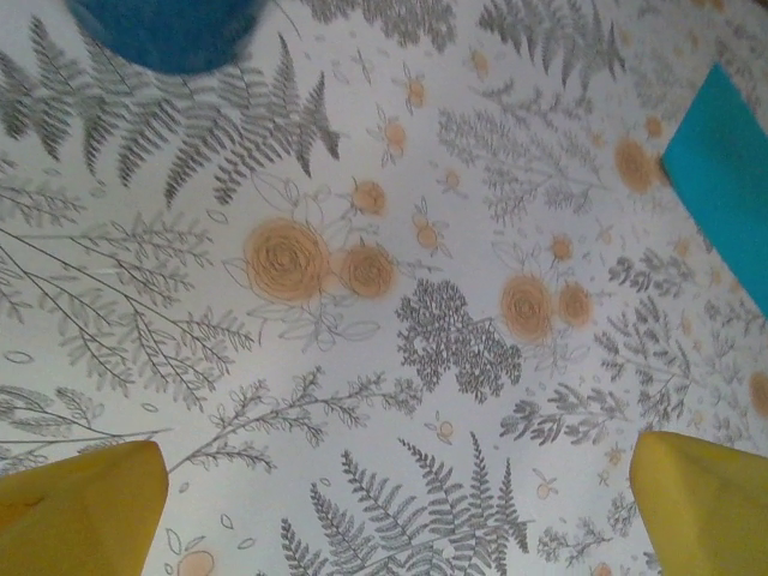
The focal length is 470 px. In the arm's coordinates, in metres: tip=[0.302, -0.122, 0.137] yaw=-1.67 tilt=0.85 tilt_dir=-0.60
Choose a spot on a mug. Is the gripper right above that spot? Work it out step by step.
Mug: at (167, 31)
Spot straight below the gripper: (258, 438)
Gap right in the image ≈ -0.053 m
Gap up in the image ≈ 0.153 m
Image right, in the arm's axes = (cos(yaw), sin(yaw)) = (cos(-1.67), sin(-1.67)) = (-0.099, -0.995)
Image up, in the arm's axes = (-sin(yaw), cos(yaw)) = (0.995, -0.099)
Move = gap right × image right + gap up × image up = -0.053 × (-0.099, -0.995) + 0.153 × (0.995, -0.099) = (0.157, 0.038) m
New position = tip + move = (0.302, -0.122) + (0.157, 0.038) = (0.459, -0.084) m
Length of the move = √(0.157² + 0.038²) = 0.162 m
Lined up (within 0.02 m)? 0.162 ≥ 0.02, so no
